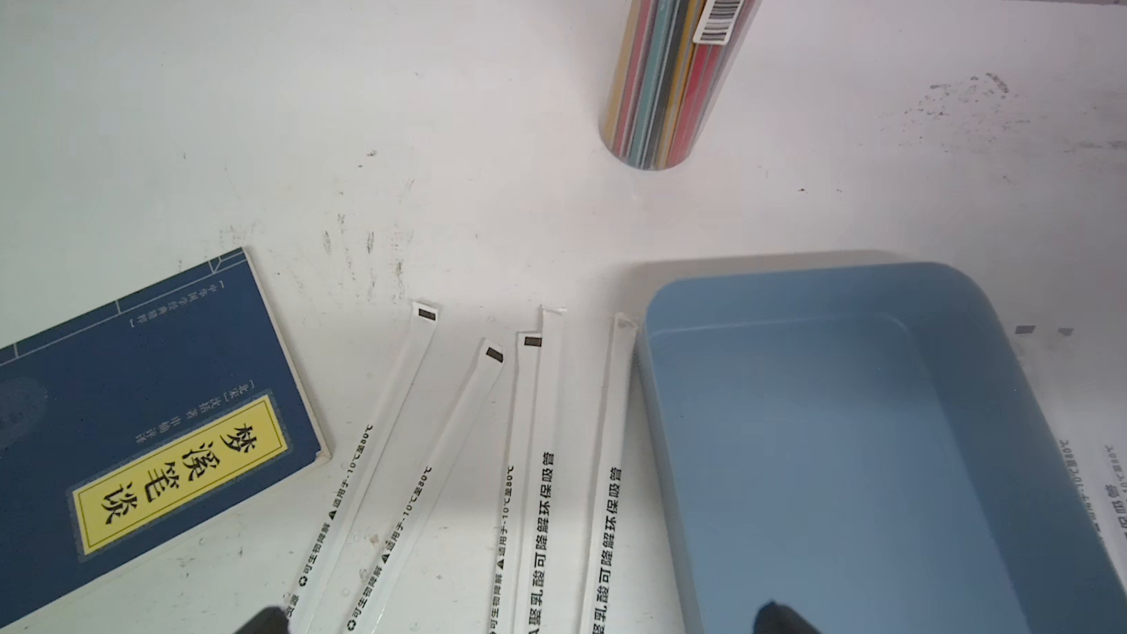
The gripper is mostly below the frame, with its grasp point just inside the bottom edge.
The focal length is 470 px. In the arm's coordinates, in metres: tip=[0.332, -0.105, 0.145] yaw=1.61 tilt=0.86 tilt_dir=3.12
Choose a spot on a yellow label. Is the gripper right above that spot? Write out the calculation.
Yellow label: pixel (182, 473)
Going straight down, the gripper lands at: (515, 597)
Offset right in the image ~ -0.158 m
Offset up in the image ~ 0.051 m
Image right, in the arm's axes = (cos(yaw), sin(yaw)) = (cos(1.61), sin(1.61)) = (-0.039, 0.999)
Image up, in the arm's axes = (-sin(yaw), cos(yaw)) = (-0.999, -0.039)
Move = offset right * image right + offset up * image up = -0.158 * (-0.039, 0.999) + 0.051 * (-0.999, -0.039) = (-0.045, -0.160) m
New position = tip + move = (0.332, -0.105) + (-0.045, -0.160) = (0.287, -0.265) m
Distance to move = sqrt((-0.045)**2 + (-0.160)**2) = 0.166 m
Lined up (within 0.02 m)? 0.166 >= 0.02, so no
